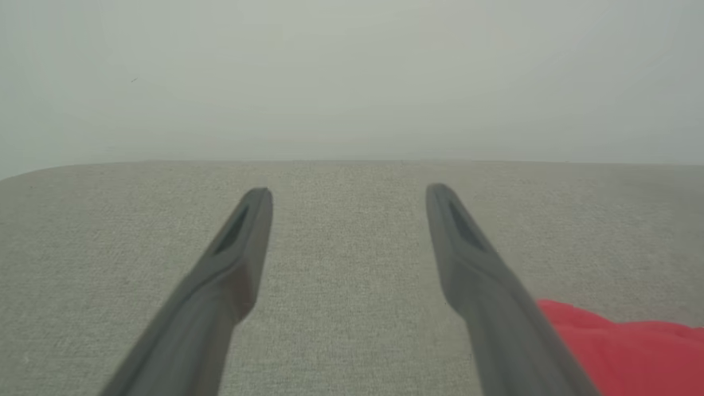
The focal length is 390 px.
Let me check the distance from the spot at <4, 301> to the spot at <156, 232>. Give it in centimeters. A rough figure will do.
11cm
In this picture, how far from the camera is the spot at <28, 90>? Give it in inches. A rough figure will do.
23in
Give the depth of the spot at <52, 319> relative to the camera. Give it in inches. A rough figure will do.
10in
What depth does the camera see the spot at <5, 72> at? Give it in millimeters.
561mm
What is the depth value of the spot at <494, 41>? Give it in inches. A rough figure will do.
22in
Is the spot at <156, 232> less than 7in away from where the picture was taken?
no
